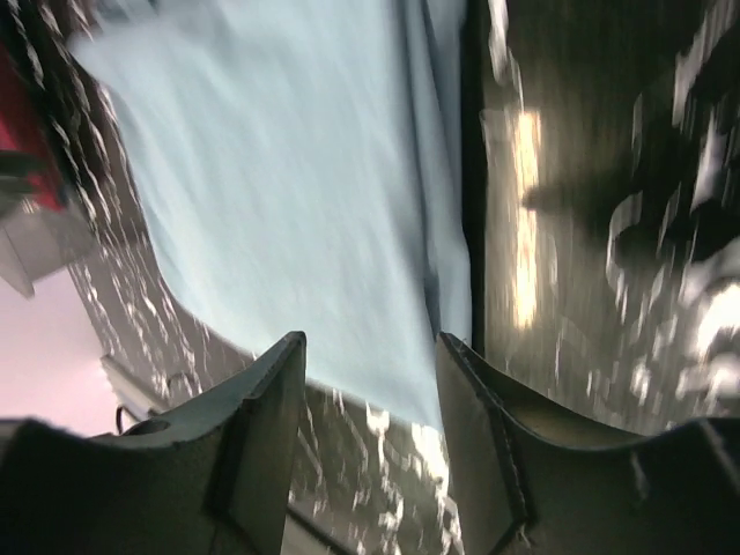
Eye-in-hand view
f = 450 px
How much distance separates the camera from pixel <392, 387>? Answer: 241 mm
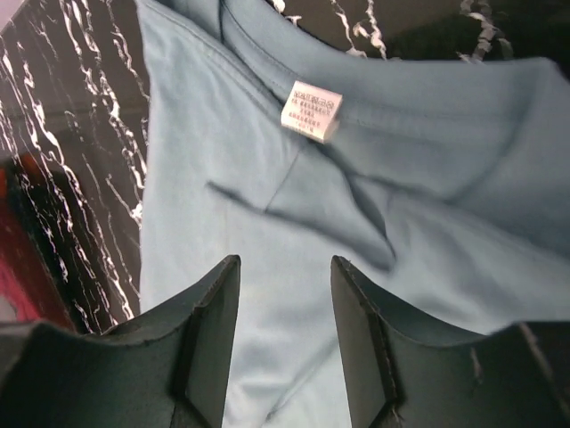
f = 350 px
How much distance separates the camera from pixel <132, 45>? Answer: 231 mm
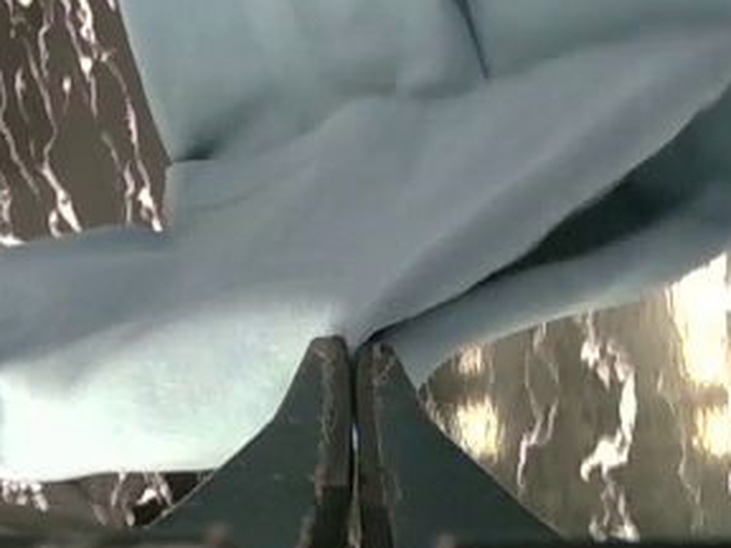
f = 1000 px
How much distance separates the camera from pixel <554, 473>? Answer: 391 mm
